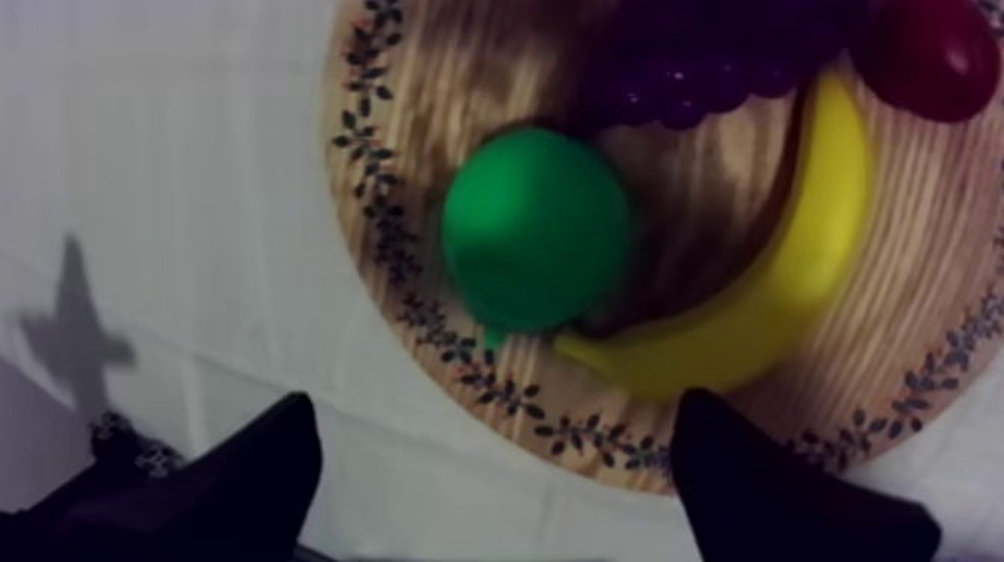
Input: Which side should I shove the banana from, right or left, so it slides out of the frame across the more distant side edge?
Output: right
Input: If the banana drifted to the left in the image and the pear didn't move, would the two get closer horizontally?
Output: yes
